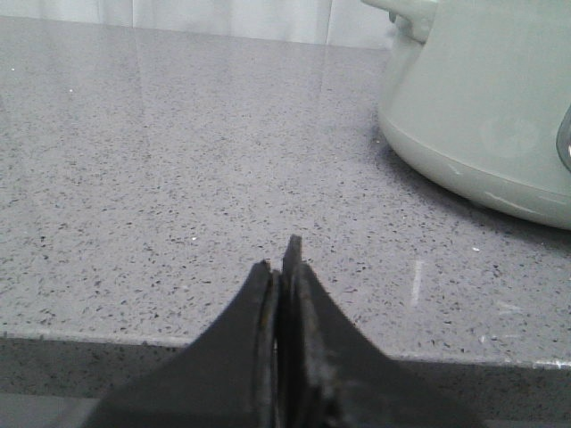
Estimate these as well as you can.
Are the camera and the point at x=252, y=234 more than 50 centimetres apart? Return a boolean. false
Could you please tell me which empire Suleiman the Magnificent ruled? The Ottoman Empire
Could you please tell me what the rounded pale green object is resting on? It is resting on a grey countertop.
Depth-wise, how much farther is the desk @ x=179, y=178 than the point at x=83, y=376 in cm? A rough figure will do. Spell it out. eleven centimetres
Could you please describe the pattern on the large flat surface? Small dark and light speckles
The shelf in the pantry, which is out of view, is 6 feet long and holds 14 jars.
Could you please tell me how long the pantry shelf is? 6 feet
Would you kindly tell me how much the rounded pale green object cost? I can't tell from the photo.
